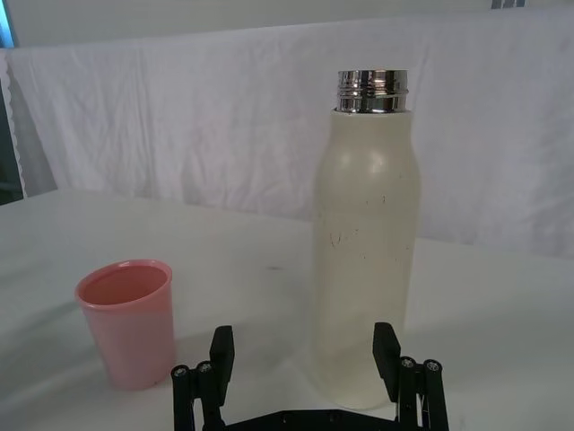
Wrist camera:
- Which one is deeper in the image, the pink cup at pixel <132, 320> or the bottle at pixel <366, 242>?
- That would be the pink cup.
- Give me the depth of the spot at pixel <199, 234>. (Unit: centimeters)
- Close to 55.5 cm.
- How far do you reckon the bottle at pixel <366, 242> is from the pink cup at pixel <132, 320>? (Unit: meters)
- Roughly 0.167 m in a straight line.
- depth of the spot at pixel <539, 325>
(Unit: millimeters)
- Looks like 336 mm.
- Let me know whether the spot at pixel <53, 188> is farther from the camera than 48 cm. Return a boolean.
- True
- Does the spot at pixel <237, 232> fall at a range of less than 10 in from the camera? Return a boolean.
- False
